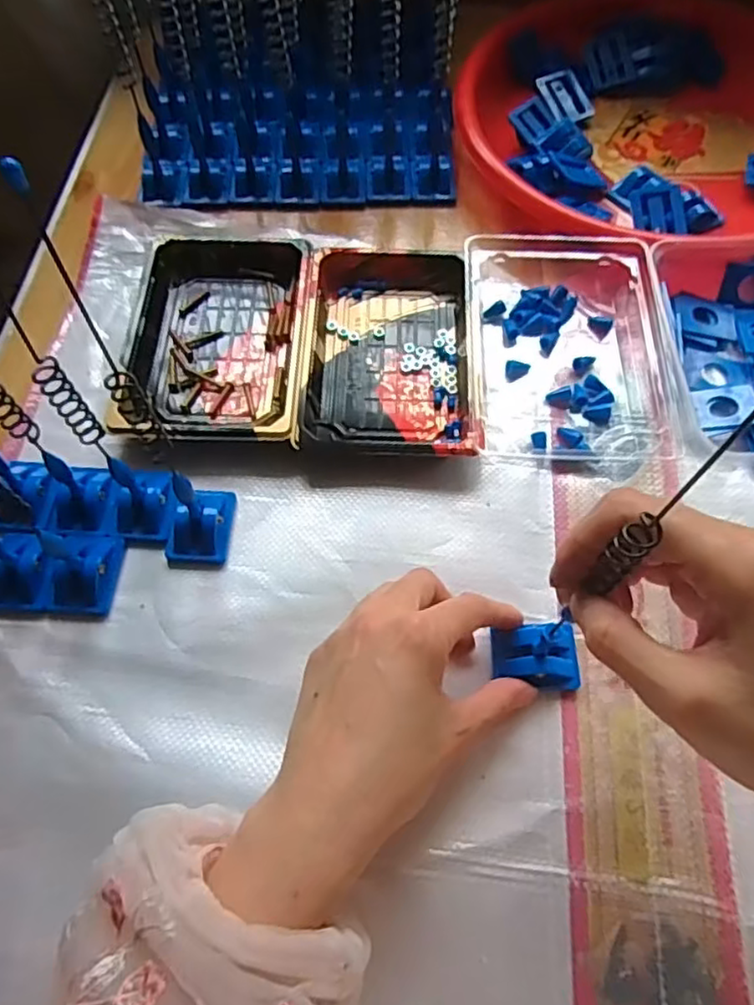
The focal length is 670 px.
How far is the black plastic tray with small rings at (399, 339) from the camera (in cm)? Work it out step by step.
Opposite edges: (388, 252), (388, 453)
Actual size ≈ 12.8 cm
Size in pixels = 453 - 252 = 201 px
Distance = focal length * actual size / size in pixels = 670 * 12.8 / 201 = 42.7 cm
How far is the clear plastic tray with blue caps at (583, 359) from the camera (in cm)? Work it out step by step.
Opposite edges: (570, 239), (570, 470)
Actual size ≈ 14.6 cm
Size in pixels = 470 - 239 = 231 px
Distance = focal length * actual size / size in pixels = 670 * 14.6 / 231 = 42.3 cm
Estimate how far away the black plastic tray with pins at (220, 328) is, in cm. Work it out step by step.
Opposite edges: (127, 340), (301, 340)
Actual size ≈ 11.3 cm
Size in pixels = 301 - 127 = 174 px
Distance = focal length * actual size / size in pixels = 670 * 11.3 / 174 = 43.5 cm
